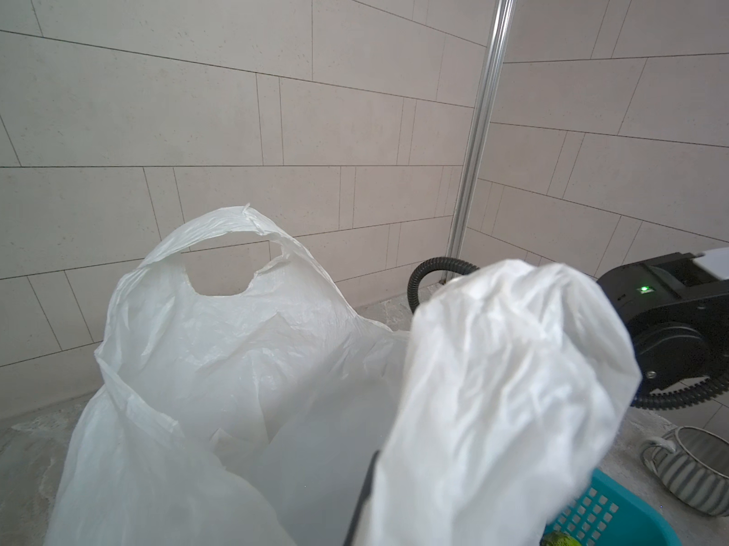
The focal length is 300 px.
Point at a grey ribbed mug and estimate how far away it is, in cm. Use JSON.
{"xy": [706, 472], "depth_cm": 41.4}
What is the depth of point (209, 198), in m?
0.519
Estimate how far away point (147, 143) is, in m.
0.444
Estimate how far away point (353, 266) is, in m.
0.771
